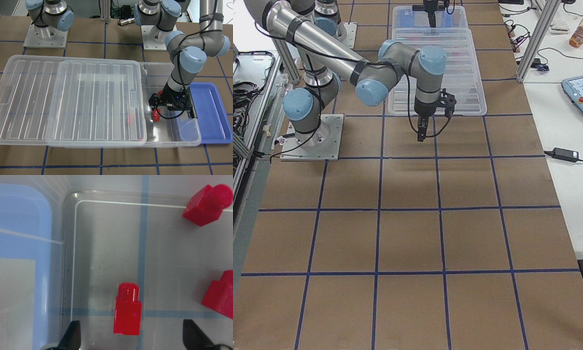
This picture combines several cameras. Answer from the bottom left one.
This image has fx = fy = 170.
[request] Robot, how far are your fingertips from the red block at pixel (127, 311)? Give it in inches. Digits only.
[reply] 1.3
